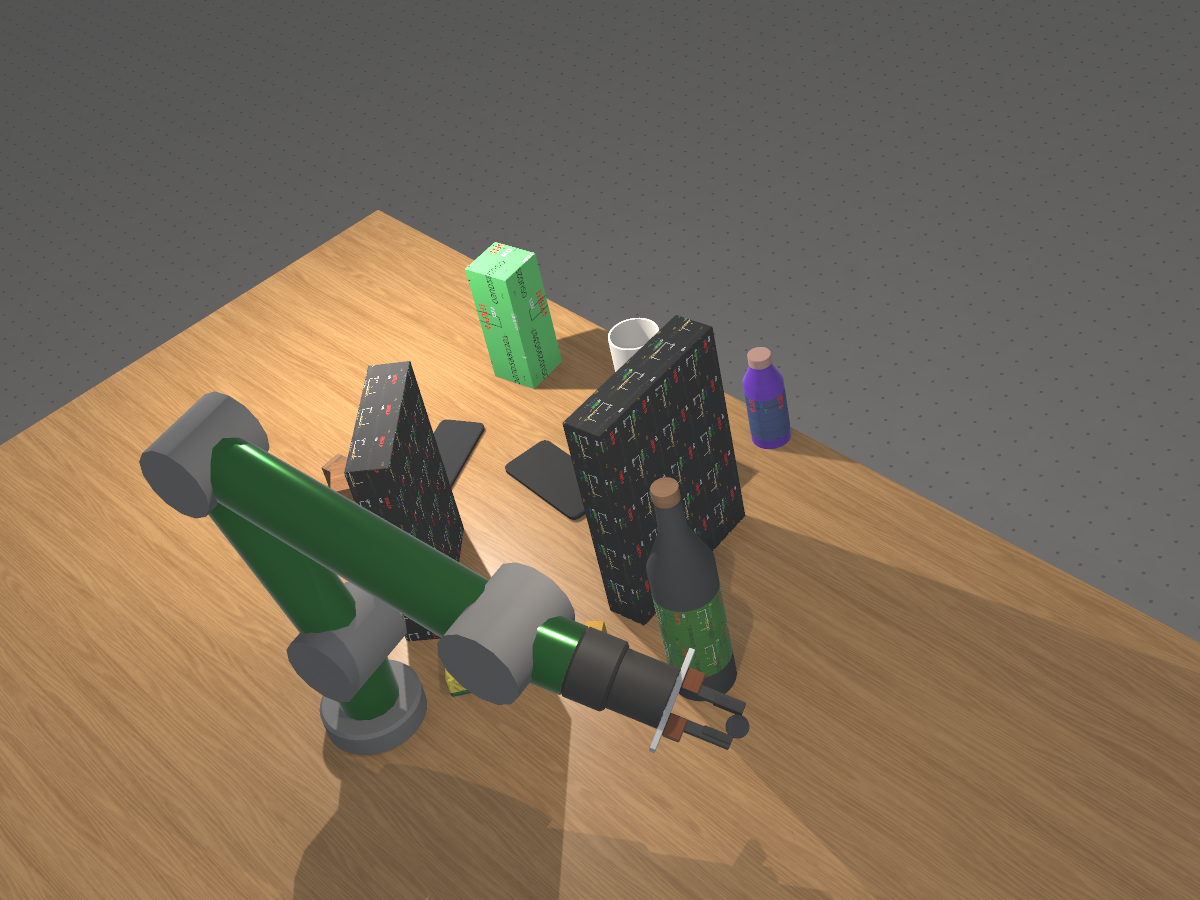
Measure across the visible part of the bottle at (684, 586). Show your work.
Actual span ~ 7.4 cm
Opposite edges: (652, 593), (718, 580)
Apparent span = sqrt((718 - 652)**2 + (593 - 580)**2) = 67 px
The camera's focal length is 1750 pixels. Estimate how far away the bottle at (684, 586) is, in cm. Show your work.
Distance = focal length * actual span / apparent span = 1750 * 7.4 / 67 = 193.3 cm
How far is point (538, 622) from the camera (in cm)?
166.2
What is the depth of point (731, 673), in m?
2.001
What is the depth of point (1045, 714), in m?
1.902
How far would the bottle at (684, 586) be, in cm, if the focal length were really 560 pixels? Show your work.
Distance = focal length * actual span / apparent span = 560 * 7.4 / 67 = 61.9 cm
